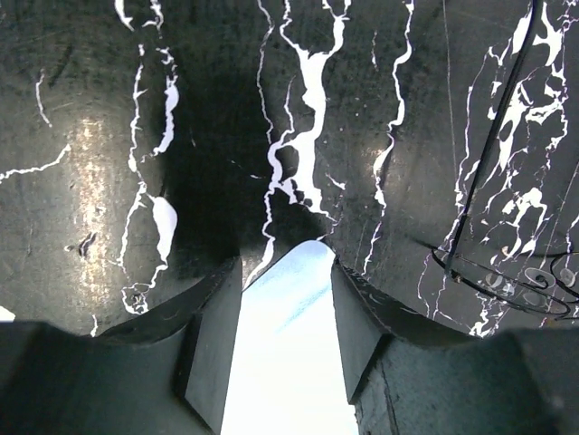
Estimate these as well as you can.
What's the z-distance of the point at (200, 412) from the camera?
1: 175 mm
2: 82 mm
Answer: 2: 82 mm
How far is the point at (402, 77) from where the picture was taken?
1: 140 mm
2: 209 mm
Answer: 1: 140 mm
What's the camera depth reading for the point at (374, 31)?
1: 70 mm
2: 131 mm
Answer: 2: 131 mm
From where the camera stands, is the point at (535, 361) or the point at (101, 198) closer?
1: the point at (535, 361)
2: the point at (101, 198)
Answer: 1: the point at (535, 361)
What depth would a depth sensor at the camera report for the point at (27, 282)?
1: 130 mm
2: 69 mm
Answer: 1: 130 mm
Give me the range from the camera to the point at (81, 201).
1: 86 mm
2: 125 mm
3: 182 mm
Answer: 2: 125 mm
